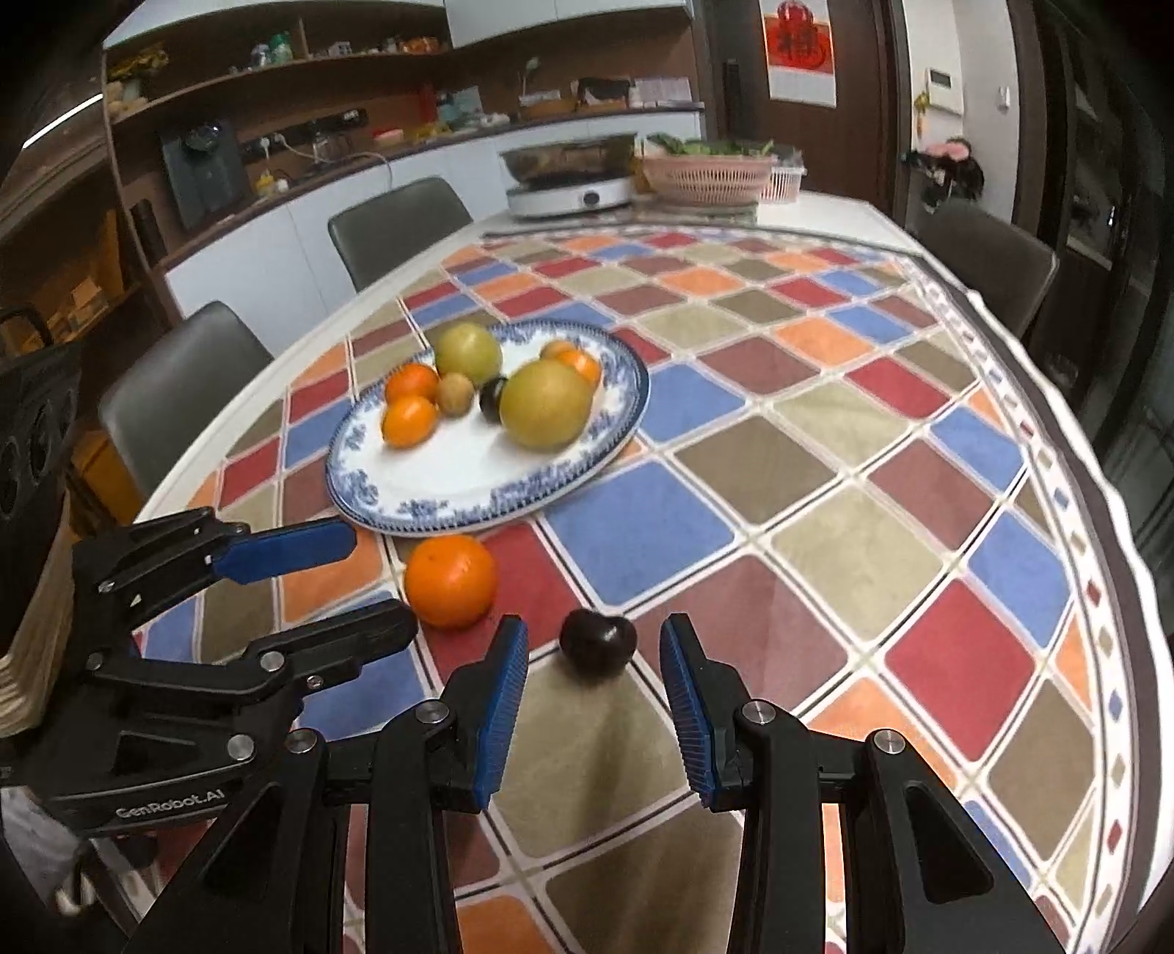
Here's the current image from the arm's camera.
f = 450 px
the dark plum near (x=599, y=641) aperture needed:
3cm
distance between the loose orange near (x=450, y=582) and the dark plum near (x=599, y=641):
6cm
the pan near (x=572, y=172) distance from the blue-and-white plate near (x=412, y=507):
69cm
